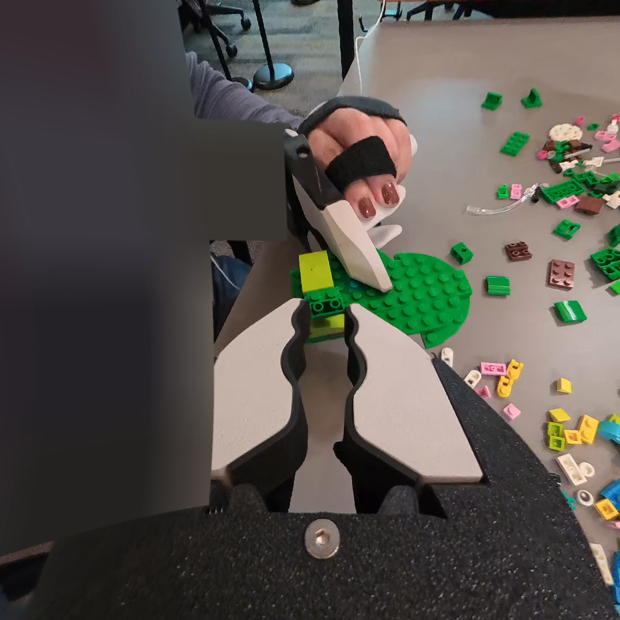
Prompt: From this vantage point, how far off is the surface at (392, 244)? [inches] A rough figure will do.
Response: 11 in.

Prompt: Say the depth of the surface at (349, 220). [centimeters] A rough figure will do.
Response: 17 cm.

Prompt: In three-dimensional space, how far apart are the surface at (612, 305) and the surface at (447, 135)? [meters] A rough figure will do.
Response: 0.24 m.

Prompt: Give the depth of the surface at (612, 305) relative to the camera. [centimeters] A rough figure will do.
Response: 22 cm.

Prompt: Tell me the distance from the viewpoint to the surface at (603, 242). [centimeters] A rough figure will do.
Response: 24 cm.

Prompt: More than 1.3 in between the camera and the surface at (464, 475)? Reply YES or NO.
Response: YES.

